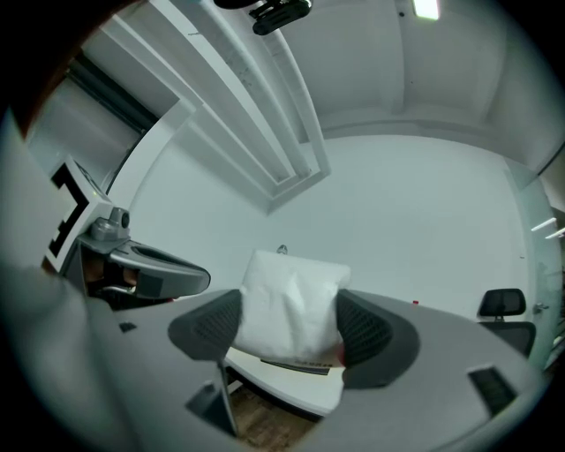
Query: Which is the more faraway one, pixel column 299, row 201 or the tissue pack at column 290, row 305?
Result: The farther one is pixel column 299, row 201.
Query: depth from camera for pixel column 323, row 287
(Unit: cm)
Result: Pixel column 323, row 287 sits about 9cm away.
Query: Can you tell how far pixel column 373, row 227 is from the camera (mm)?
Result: Roughly 784mm from the viewpoint.
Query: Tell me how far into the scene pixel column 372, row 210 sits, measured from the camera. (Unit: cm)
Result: Estimated at 82cm.
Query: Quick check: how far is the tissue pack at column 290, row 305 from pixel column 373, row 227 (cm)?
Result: 91cm
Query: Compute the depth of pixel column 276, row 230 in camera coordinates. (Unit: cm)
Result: Roughly 113cm from the viewpoint.
